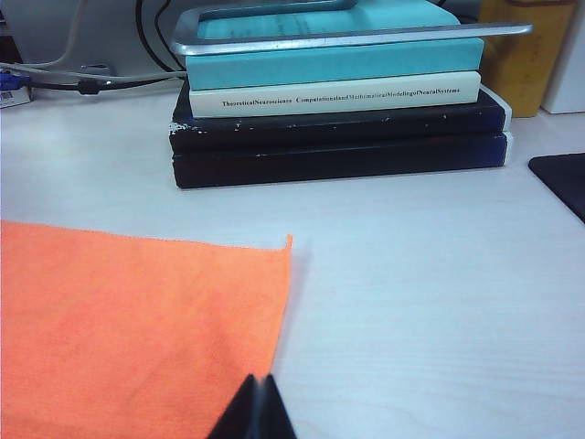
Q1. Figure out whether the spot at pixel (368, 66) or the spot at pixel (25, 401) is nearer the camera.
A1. spot at pixel (25, 401)

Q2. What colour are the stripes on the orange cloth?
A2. The cloth is plain, without stripes.

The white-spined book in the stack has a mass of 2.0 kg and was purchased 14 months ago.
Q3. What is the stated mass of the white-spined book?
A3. The stated mass of the white-spined book is 2.0 kg.

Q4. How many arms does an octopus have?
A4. Eight arms.

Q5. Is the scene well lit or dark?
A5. It is fairly well lit.

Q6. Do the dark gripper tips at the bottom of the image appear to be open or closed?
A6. Closed, or very nearly closed.

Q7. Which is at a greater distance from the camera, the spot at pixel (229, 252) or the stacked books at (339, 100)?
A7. stacked books at (339, 100)

